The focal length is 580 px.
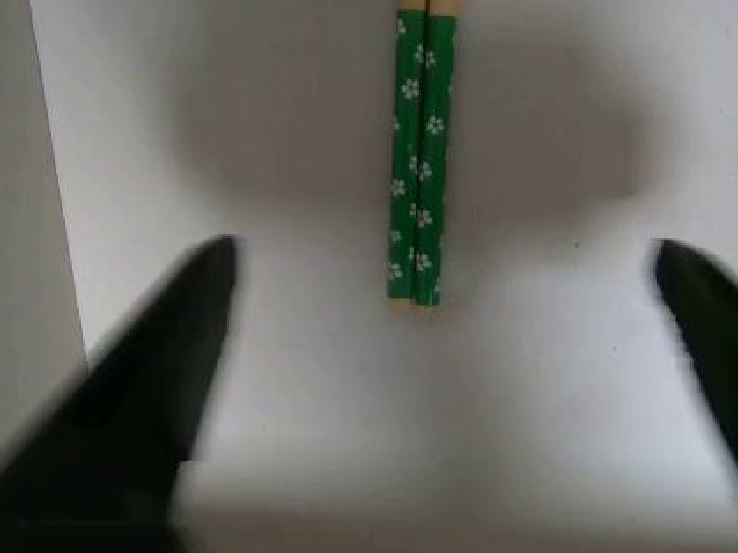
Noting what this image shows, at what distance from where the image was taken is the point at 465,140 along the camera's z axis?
150 millimetres

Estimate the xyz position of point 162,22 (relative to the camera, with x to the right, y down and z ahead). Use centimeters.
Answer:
(-5.2, -6.5, 14.9)

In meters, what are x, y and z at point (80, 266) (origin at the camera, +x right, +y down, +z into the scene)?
(-0.085, -0.003, 0.177)

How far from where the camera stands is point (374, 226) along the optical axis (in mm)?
162

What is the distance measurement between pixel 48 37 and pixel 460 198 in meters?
0.12

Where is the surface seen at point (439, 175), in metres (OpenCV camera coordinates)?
(0.019, -0.026, 0.149)

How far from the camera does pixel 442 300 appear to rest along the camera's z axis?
0.17m

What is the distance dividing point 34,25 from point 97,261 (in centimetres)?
6.5

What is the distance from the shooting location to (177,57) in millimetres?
152

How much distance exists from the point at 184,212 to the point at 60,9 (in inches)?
2.31

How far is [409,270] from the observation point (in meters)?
0.16

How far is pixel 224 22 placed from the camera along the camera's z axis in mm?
147

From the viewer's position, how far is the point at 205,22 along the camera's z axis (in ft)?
0.48

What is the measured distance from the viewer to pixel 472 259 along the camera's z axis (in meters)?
0.16

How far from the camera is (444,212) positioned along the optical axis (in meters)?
0.16

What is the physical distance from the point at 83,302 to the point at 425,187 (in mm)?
110
